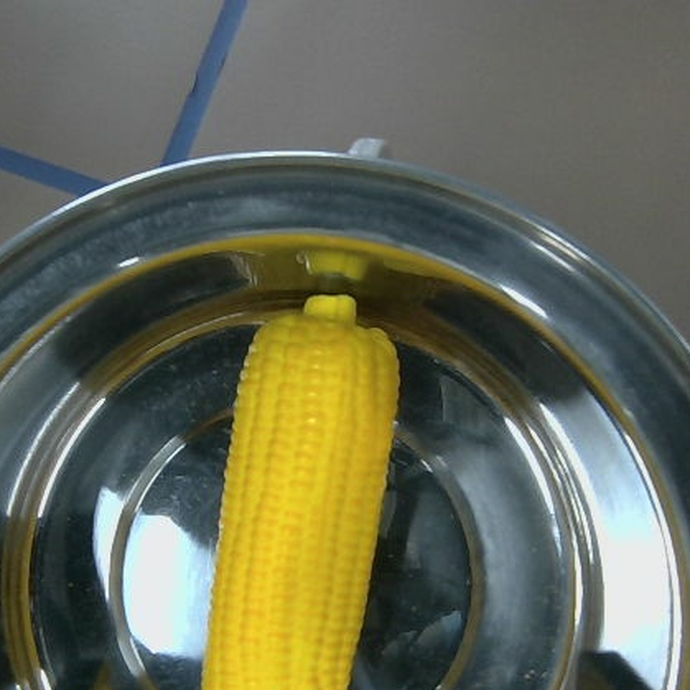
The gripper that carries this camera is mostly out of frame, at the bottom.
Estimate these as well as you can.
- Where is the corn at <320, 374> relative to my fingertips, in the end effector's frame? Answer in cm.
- left: 0.1 cm, up: 5.8 cm, forward: 6.7 cm
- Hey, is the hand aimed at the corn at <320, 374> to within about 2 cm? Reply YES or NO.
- NO
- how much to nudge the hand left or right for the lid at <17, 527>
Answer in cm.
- left: 9.8 cm
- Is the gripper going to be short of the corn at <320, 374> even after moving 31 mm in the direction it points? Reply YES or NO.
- YES
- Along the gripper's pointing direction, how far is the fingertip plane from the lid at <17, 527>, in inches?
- 3.4 in
